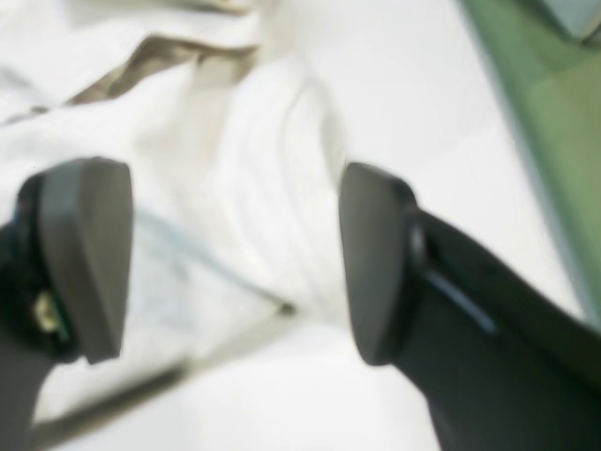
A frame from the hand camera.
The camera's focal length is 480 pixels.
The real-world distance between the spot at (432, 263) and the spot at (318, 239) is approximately 6 inches.
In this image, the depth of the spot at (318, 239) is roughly 9 inches.
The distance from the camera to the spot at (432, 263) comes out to 3 inches.
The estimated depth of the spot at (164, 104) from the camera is 10 inches.
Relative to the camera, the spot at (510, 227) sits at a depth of 10 inches.
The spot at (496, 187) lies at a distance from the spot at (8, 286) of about 9 inches.
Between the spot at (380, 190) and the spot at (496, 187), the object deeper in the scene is the spot at (496, 187).
